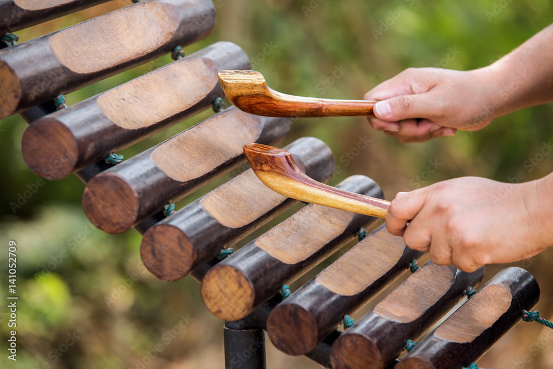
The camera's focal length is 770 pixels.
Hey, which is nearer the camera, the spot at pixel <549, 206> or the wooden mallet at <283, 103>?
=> The spot at pixel <549, 206> is in front.
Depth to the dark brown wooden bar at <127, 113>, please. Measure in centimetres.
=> Approximately 78.6 cm.
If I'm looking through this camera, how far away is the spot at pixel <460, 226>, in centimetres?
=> Around 70.6 cm.
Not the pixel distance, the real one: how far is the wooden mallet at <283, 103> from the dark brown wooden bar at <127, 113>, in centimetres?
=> Close to 16.3 cm.
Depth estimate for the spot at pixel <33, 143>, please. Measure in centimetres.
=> That's 74.0 cm.
